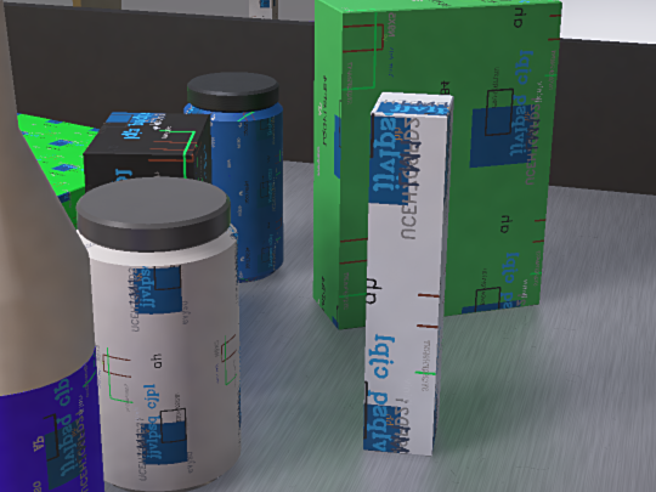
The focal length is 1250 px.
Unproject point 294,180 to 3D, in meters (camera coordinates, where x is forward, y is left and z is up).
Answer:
(1.163, 0.031, 0.061)

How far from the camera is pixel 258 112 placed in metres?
0.89

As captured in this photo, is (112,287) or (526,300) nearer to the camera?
(112,287)

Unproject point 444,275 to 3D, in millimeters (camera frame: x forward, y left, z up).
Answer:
(691, -64, -16)

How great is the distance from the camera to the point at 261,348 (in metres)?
0.83

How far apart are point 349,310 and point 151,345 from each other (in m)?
0.25

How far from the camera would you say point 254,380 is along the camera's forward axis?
78.2 cm

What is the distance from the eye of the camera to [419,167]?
2.096ft

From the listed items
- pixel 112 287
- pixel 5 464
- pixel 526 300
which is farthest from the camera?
pixel 526 300

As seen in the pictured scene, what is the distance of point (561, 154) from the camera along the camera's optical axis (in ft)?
4.27

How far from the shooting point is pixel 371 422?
69.6cm

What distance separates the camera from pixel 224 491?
0.66 meters

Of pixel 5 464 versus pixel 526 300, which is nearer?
pixel 5 464

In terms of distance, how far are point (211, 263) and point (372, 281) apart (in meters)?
0.09

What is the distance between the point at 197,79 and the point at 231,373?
0.32m

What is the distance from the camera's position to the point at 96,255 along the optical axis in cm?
61.4

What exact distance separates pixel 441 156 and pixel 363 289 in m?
0.23

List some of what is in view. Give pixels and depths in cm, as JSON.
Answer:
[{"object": "jar", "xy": [164, 331], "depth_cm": 61.9}, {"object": "box", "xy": [406, 270], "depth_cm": 66.0}]
